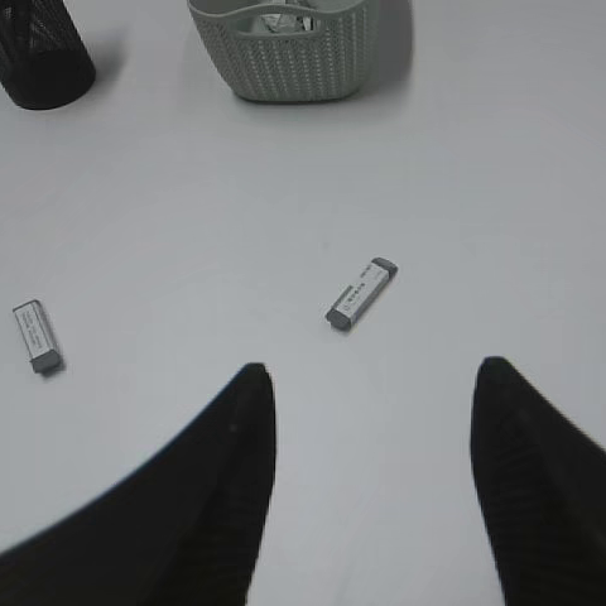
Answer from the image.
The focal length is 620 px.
The basket located at 321,63 is positioned to the gripper's left.
Centering the tool tip on the eraser located at 357,297 calls for a sideways translation of 0.007 m to the left.
The approach depth from the fingertips to the basket located at 321,63 is about 0.419 m.
The gripper's remaining advance to be level with the eraser located at 357,297 is 0.264 m.
